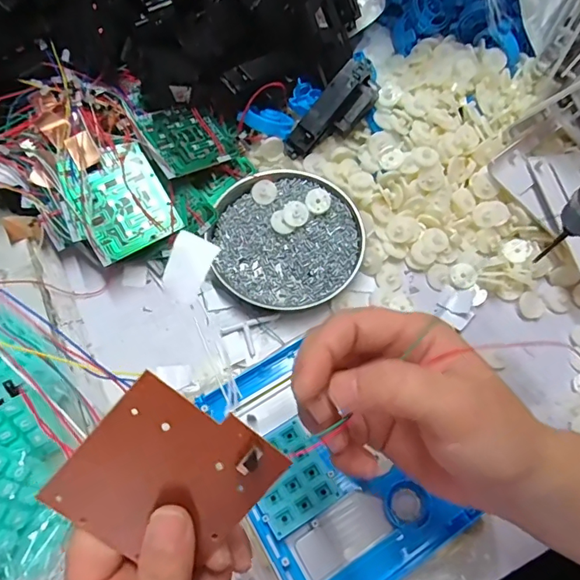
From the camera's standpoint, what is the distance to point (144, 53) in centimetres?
38.4

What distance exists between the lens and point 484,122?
0.44 metres

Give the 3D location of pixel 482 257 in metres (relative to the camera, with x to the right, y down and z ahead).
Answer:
(0.177, -0.030, 0.426)

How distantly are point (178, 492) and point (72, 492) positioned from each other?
0.04m

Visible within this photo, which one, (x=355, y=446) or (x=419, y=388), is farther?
(x=355, y=446)

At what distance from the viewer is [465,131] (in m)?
0.43

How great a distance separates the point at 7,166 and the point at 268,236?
226 mm

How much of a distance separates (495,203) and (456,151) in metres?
0.06

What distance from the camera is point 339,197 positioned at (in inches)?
16.78

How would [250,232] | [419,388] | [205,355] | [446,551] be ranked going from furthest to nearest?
[250,232] > [205,355] > [446,551] > [419,388]

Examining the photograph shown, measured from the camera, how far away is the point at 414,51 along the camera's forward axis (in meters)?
0.49

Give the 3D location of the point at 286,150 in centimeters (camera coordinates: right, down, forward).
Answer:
(-0.3, -13.2, 44.1)

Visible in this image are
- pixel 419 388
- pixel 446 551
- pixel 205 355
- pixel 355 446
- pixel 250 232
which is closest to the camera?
pixel 419 388

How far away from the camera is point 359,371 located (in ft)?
0.64

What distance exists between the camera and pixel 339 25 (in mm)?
442

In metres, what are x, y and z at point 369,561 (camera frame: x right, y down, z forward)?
(0.050, 0.173, 0.297)

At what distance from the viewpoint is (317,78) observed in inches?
18.23

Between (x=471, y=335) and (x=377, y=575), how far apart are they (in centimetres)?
20.0

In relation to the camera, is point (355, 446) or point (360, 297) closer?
point (355, 446)

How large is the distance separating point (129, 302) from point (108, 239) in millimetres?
57

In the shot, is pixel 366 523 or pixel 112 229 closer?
pixel 366 523

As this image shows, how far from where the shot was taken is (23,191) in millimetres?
393

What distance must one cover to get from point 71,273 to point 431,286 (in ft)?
1.05
